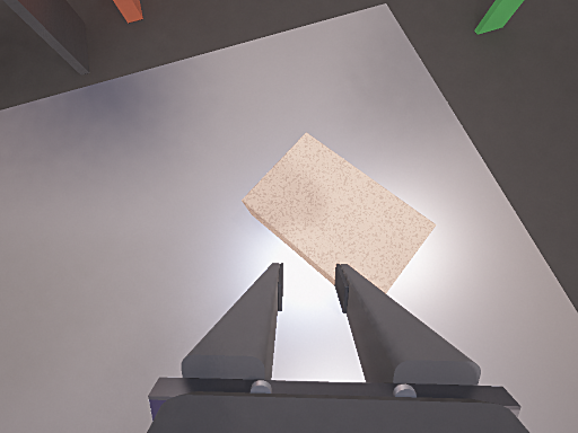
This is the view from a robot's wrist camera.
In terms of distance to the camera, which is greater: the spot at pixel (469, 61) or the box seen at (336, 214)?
The spot at pixel (469, 61)
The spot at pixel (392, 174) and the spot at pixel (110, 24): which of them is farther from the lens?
The spot at pixel (110, 24)
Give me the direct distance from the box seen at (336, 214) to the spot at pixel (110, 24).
Roughly 1999 mm
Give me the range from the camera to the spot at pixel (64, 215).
Roughly 286 mm
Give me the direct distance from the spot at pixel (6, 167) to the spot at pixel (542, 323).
Roughly 649 mm
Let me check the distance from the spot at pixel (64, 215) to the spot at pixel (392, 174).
Roughly 400 mm
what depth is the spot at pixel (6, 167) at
Roughly 308 mm
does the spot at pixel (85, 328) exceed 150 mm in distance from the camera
Yep
